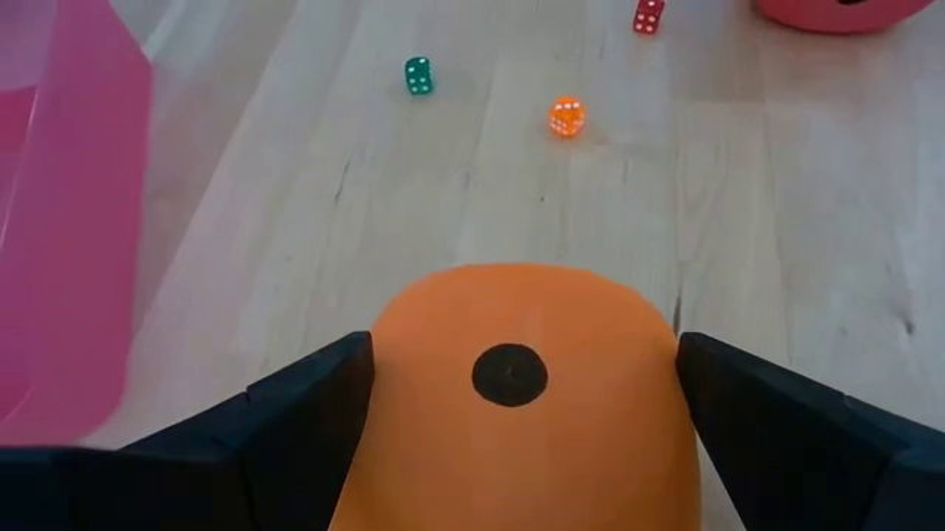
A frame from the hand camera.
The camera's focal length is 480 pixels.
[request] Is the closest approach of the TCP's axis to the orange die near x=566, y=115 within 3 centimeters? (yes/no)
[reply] no
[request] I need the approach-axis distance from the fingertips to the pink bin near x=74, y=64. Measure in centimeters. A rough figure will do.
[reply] About 16 centimeters.
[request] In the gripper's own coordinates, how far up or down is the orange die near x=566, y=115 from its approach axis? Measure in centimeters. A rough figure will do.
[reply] Go 5 centimeters up.
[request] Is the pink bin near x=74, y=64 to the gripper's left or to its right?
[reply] I'd say left.
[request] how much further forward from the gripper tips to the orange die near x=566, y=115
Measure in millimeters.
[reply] Around 186 millimeters to go.
